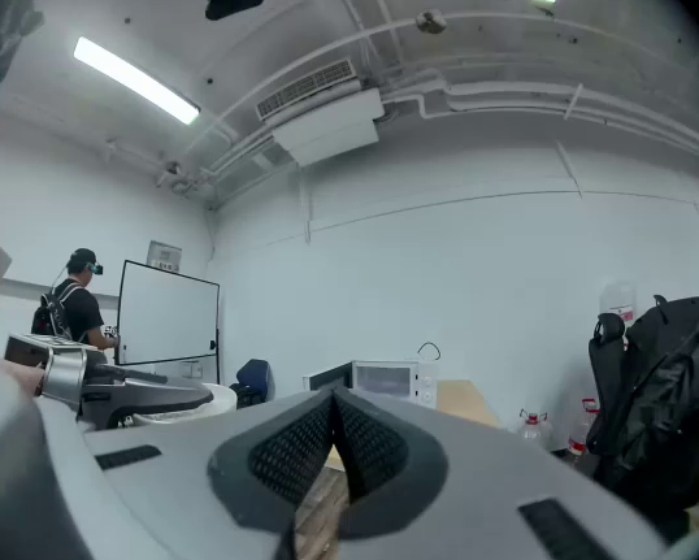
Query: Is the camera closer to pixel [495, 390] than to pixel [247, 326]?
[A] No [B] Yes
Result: [B]
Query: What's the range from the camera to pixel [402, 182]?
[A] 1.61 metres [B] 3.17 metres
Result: [A]
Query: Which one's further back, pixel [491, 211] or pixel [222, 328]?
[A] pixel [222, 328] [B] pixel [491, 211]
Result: [A]
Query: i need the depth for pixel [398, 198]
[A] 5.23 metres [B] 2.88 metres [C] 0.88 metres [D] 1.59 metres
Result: [D]
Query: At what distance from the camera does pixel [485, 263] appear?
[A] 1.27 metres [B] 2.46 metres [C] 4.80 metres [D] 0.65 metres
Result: [A]
